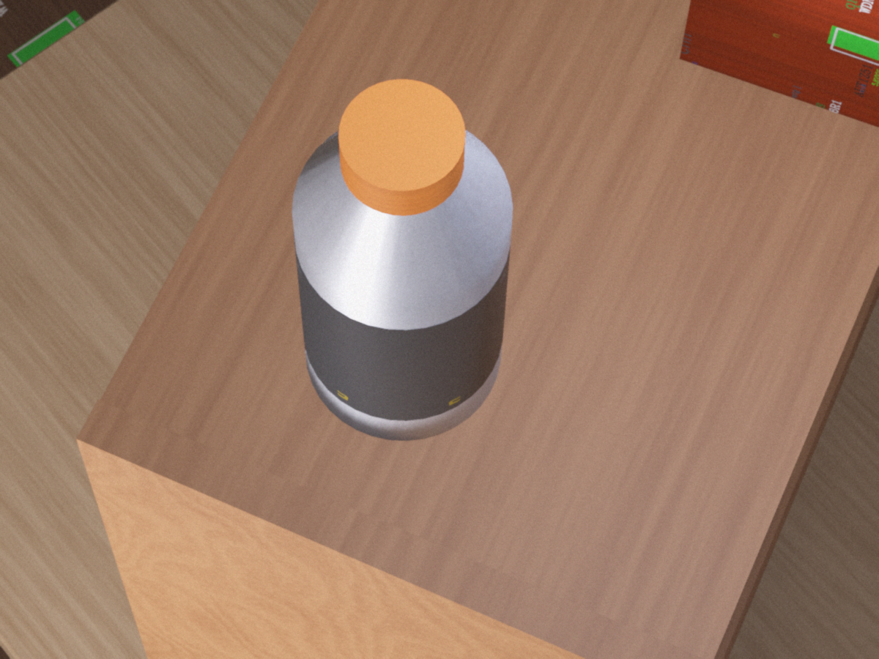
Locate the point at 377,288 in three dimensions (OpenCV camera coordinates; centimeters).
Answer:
(-1.5, -1.0, 61.8)

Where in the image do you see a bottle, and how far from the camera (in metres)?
[402, 263], 0.613 metres

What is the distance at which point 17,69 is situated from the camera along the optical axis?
142.5cm

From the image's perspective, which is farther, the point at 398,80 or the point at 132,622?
the point at 132,622

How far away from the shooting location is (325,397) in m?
0.70

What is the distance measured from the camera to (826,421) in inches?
52.29

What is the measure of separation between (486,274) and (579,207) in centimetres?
11.2

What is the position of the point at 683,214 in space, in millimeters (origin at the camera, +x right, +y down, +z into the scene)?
(70, -33, 731)

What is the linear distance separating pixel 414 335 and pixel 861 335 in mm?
749

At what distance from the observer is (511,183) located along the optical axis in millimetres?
734

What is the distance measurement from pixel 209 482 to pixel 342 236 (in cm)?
11.0

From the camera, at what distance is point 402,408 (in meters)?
0.68

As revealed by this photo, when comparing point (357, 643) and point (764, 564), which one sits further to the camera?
point (764, 564)

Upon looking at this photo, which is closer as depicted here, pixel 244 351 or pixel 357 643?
pixel 244 351

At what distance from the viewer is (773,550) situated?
4.298ft

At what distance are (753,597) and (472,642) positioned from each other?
0.60 m

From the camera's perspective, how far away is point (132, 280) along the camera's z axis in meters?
1.37

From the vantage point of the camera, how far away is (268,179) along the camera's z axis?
2.408 feet
